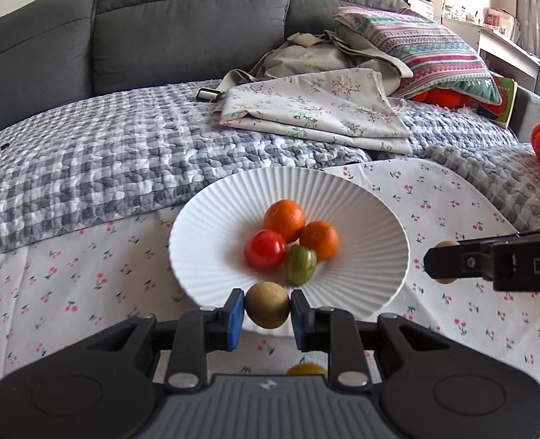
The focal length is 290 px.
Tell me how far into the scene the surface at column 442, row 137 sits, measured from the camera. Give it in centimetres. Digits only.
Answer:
47.2
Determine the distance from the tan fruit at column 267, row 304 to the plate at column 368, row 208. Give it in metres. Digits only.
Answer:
0.196
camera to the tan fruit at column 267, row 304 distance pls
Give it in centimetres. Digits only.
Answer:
13.3
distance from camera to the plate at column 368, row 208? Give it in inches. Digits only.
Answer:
11.4
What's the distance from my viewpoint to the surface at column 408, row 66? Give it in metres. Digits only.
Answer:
0.508
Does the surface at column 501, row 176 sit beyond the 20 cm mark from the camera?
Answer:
yes
